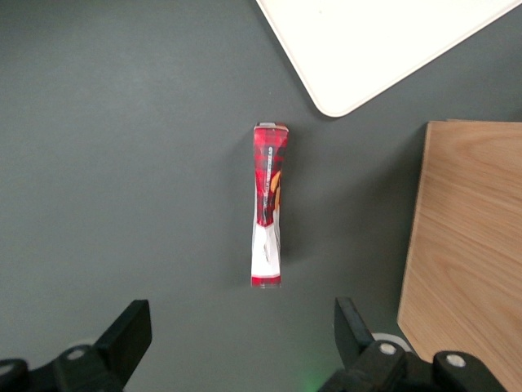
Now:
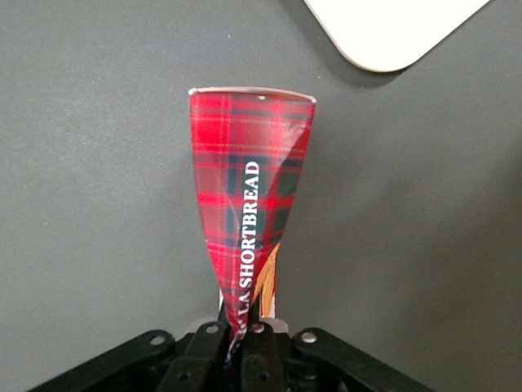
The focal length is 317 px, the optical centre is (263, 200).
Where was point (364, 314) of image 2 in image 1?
[314, 223]
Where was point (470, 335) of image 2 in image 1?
[363, 240]
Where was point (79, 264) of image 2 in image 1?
[192, 182]
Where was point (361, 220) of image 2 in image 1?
[318, 179]
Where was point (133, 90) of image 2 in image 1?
[226, 111]
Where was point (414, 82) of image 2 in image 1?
[348, 121]
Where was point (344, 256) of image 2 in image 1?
[308, 195]
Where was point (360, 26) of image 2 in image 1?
[325, 95]
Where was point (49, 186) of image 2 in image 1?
[185, 147]
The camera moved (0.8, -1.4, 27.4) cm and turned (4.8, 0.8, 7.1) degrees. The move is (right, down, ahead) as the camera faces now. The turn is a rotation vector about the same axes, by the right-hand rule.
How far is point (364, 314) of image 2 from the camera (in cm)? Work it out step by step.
In image 1: (314, 223)
Lens distortion: small
Corrected for the turn = (314, 223) rotated by (-4.8, -0.8, -7.1) degrees = (314, 243)
Disparity in y = 243 − 314 = -71 px
Pixels from centre = 243 − 200 = 43 px
Depth = (focal length × move down − pixels from centre × move ahead) ÷ disparity = (317 × (-1.4) − 43 × 27.4) ÷ (-71) = (-443.8 − 1178.2) ÷ (-71) = -1622 ÷ (-71) = 22.8 cm
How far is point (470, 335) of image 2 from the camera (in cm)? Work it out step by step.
In image 1: (363, 240)
Lens distortion: small
Corrected for the turn = (363, 240) rotated by (-4.8, -0.8, -7.1) degrees = (365, 254)
Disparity in x = 365 − 470 = -105 px
Pixels from centre = 365 − 263 = 102 px
Depth = (focal length × move right − pixels from centre × move ahead) ÷ disparity = (317 × 0.8 − 102 × 27.4) ÷ (-105) = (253.6 − 2794.8) ÷ (-105) = -2541.2 ÷ (-105) = 24.2 cm
